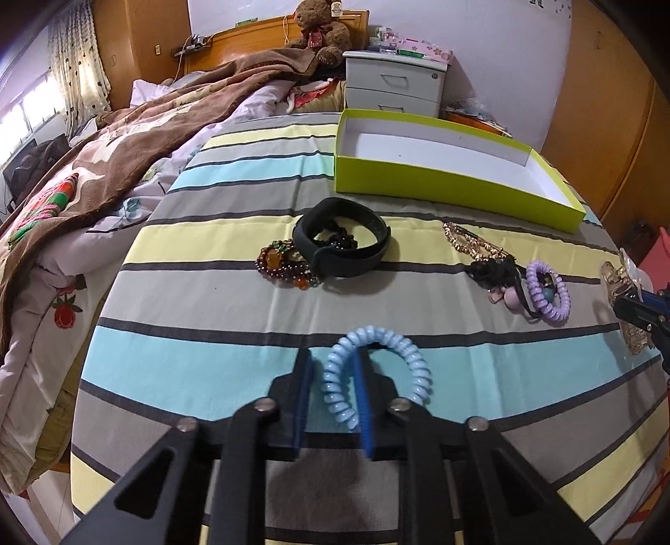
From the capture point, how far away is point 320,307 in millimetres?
146

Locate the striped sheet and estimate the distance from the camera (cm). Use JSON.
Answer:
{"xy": [210, 294], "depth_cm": 15.1}

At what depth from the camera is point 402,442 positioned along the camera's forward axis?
0.066 m

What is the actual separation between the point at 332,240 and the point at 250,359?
86 millimetres

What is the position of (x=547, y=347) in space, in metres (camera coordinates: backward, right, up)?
(-0.124, 0.145, -0.040)

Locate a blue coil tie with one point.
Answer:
[378, 335]

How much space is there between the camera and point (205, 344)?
13.2cm

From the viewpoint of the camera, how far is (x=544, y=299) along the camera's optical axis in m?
0.135

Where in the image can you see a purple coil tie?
(549, 296)

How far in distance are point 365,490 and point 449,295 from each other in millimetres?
120

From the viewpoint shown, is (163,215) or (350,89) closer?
(163,215)

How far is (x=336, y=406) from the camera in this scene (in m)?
0.112

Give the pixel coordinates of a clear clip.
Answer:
[620,277]

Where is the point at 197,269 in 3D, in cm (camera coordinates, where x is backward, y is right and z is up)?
(-16.3, -9.4, 1.3)

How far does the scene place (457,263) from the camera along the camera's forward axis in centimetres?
16.4

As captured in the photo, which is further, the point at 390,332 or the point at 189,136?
the point at 189,136

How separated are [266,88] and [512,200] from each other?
2.566 feet

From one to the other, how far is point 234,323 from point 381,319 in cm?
8.4

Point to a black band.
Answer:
(341, 243)

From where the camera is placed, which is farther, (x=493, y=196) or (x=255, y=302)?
(x=493, y=196)

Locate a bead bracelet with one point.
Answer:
(285, 264)

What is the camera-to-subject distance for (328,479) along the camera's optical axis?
3.67 inches

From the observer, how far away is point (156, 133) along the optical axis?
46.7cm
